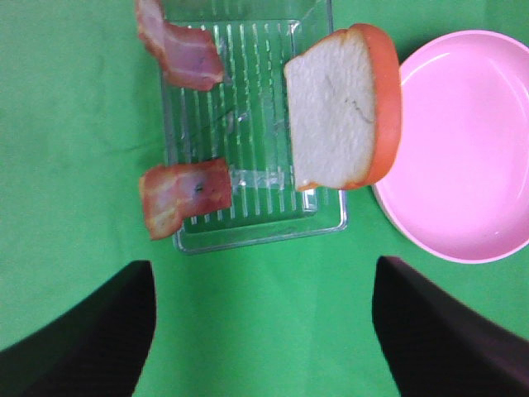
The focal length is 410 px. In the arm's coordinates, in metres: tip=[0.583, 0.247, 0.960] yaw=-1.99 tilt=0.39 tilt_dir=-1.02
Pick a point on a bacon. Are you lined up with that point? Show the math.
Bacon: pixel (186, 54)
Going straight down, the gripper lands at: (196, 206)
Error right in the image ≈ -0.009 m
Error up in the image ≈ 0.123 m
Image right, in the arm's axes = (cos(yaw), sin(yaw)) = (cos(-1.99), sin(-1.99)) = (-0.407, -0.913)
Image up, in the arm's axes = (-sin(yaw), cos(yaw)) = (0.913, -0.407)
Move = error right * image right + error up * image up = -0.009 * (-0.407, -0.913) + 0.123 * (0.913, -0.407) = (0.116, -0.042) m
New position = tip + move = (0.583, 0.247) + (0.116, -0.042) = (0.699, 0.205) m
Length of the move = sqrt(0.116^2 + (-0.042)^2) = 0.123 m
Lined up (within 0.02 m)? 0.123 >= 0.02, so no
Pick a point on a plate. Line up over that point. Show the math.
Plate: pixel (455, 190)
Going straight down, the gripper lands at: (196, 206)
Error right in the image ≈ 0.244 m
Error up in the image ≈ 0.015 m
Image right, in the arm's axes = (cos(yaw), sin(yaw)) = (cos(-1.99), sin(-1.99)) = (-0.407, -0.913)
Image up, in the arm's axes = (-sin(yaw), cos(yaw)) = (0.913, -0.407)
Move = error right * image right + error up * image up = 0.244 * (-0.407, -0.913) + 0.015 * (0.913, -0.407) = (-0.086, -0.229) m
New position = tip + move = (0.583, 0.247) + (-0.086, -0.229) = (0.497, 0.018) m
Length of the move = sqrt((-0.086)^2 + (-0.229)^2) = 0.245 m
Lined up to begin with (within 0.02 m)? 0.245 >= 0.02, so no
